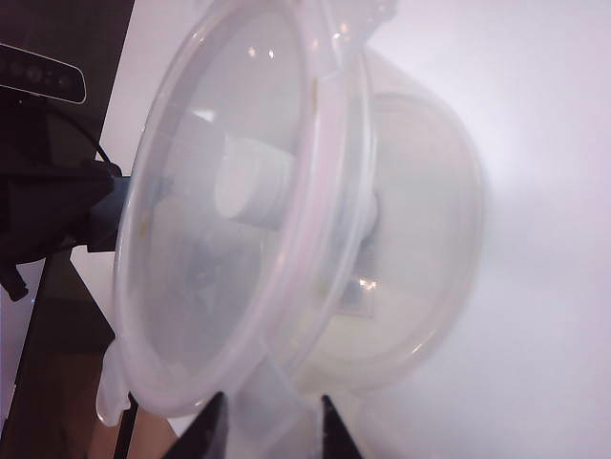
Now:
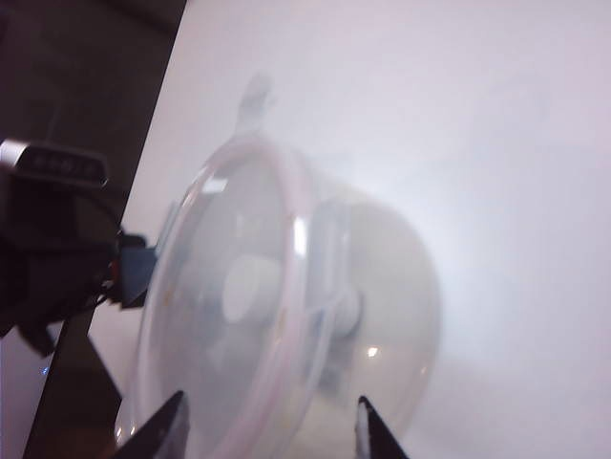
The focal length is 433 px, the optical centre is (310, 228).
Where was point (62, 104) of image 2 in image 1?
[30, 20]
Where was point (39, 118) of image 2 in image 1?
[6, 34]
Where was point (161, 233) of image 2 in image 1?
[142, 151]
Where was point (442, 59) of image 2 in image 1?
out of view
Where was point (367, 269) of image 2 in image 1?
[388, 166]
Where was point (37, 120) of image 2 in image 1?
[4, 38]
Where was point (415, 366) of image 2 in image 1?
[450, 274]
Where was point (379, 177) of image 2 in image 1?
[406, 53]
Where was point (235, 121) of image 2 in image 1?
hidden
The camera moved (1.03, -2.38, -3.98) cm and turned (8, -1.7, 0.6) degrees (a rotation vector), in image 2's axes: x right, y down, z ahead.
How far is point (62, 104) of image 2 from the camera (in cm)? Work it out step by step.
Match in image 1: (30, 20)
Lens distortion: small
With the camera's turn undone = (30, 20) rotated by (-8, 1.7, -0.6) degrees = (60, 96)
Parallax in y = 96 - 104 = -8 px, too small to triangulate
Depth by eye ≈ 154.0 cm
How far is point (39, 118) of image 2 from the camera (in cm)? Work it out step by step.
Match in image 1: (6, 34)
Lens distortion: small
With the camera's turn undone = (6, 34) rotated by (-8, 1.7, -0.6) degrees = (37, 109)
Parallax in y = 109 - 118 = -9 px, too small to triangulate
Depth by eye ≈ 150.4 cm
